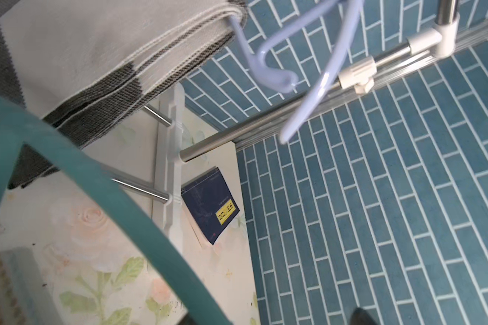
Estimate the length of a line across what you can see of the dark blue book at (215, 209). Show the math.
Real size ≈ 13.2 cm
Endpoints: (197, 178), (225, 227)
Size in pixels = sqrt((225 - 197)^2 + (227 - 178)^2) = 56 px
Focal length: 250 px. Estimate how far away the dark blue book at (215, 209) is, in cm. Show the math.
Distance from the camera = focal length * real size / size in pixels = 250 * 13.2 / 56 = 58.9 cm
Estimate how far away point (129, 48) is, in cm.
15.2
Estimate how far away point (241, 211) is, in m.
0.73
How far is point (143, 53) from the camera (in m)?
0.15
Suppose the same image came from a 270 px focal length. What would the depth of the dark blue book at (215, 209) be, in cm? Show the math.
Distance from the camera = focal length * real size / size in pixels = 270 * 13.2 / 56 = 63.6 cm
